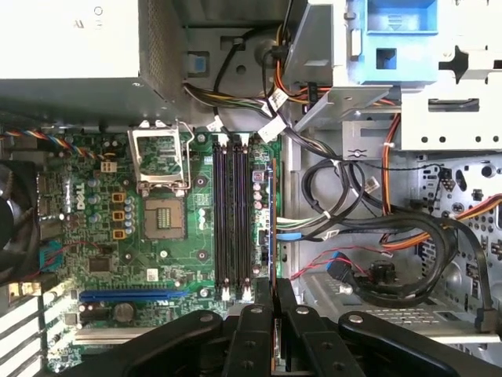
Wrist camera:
Input: Is the processor socket at (161, 213) small enough across to fit a 1 inch opening?
Output: No.
Input: Guess how far the fan at (12, 221) is from the lens. Spell it out.
Output: Nine inches.
Input: I'd like the distance from the camera to the processor socket at (161, 213). Spell it out.
Output: Twelve inches.
